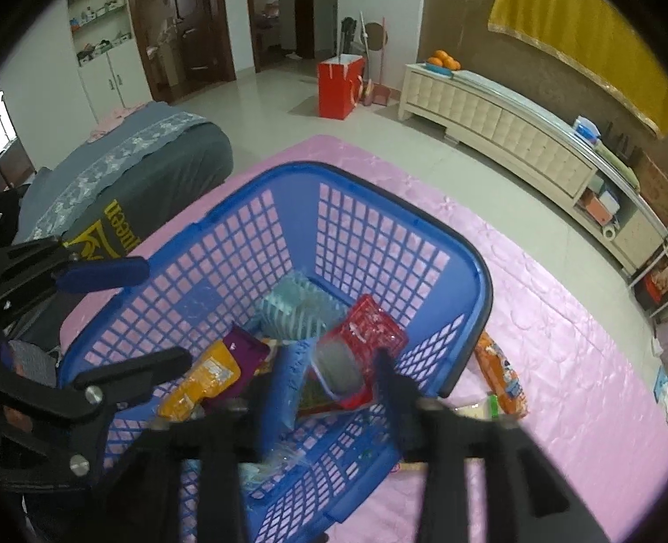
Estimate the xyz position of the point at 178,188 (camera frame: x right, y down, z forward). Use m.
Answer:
(-0.368, -0.200, 0.537)

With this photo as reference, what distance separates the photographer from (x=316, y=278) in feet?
0.904

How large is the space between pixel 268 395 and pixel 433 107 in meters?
1.595

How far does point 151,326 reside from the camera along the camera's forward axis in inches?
6.22

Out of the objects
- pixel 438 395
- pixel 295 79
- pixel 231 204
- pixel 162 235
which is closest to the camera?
pixel 438 395

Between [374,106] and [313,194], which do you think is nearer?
[313,194]

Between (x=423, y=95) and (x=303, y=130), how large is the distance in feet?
2.317

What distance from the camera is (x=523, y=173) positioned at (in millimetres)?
1075

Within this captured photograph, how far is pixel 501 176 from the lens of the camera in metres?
1.142

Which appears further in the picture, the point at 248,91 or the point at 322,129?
the point at 248,91

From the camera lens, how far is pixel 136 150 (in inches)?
18.79

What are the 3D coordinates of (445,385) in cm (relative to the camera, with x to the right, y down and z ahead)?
(5.1, 5.1, 10.6)

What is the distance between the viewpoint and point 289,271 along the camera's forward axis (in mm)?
255

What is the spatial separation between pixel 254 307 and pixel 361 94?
1.797 meters

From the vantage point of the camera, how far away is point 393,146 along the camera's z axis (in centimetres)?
123.1

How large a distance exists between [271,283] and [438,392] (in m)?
0.183

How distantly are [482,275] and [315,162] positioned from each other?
14.2cm

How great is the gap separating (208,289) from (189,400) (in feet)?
0.307

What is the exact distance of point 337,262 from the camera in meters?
0.245

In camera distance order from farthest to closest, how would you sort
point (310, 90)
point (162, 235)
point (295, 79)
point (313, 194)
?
1. point (295, 79)
2. point (310, 90)
3. point (162, 235)
4. point (313, 194)

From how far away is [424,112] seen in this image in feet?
4.202

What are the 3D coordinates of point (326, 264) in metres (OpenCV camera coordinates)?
(-0.007, -0.007, 0.256)

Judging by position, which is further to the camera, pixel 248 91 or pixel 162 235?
pixel 248 91
